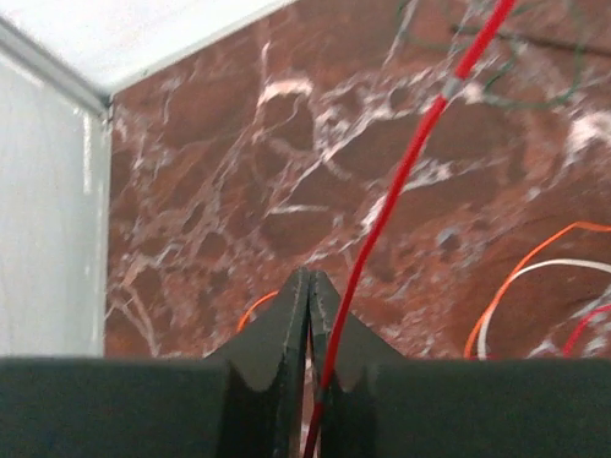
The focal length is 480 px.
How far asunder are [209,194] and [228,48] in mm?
189

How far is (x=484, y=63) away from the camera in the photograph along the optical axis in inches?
16.01

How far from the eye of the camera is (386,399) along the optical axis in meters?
0.032

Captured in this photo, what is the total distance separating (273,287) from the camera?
0.415 metres

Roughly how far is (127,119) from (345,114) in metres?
0.292

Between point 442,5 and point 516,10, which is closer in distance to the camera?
point 516,10

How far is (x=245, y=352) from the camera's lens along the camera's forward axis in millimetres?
83

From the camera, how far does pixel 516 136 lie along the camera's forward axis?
1.219 ft

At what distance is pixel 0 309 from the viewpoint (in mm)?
450

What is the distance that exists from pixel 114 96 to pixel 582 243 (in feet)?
1.828

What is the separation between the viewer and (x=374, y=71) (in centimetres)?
45.3

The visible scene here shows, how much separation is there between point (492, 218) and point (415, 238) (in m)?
0.059

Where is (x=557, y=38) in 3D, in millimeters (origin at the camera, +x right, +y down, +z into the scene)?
(208, -157, 386)

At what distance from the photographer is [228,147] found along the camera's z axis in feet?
1.632

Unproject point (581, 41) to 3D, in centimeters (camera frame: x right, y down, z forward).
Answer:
(22.2, -15.2, 37.7)

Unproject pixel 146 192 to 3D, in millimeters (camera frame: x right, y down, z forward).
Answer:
(-174, -40, 525)

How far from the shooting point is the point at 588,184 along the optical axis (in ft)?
1.104

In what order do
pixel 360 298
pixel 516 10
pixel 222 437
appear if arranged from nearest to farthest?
pixel 222 437 < pixel 360 298 < pixel 516 10

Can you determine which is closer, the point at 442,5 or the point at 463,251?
the point at 463,251

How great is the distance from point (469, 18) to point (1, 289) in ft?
1.662

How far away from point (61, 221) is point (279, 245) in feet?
0.945

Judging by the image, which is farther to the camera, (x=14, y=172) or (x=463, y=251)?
(x=14, y=172)

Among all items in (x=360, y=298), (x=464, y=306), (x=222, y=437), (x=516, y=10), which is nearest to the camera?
(x=222, y=437)
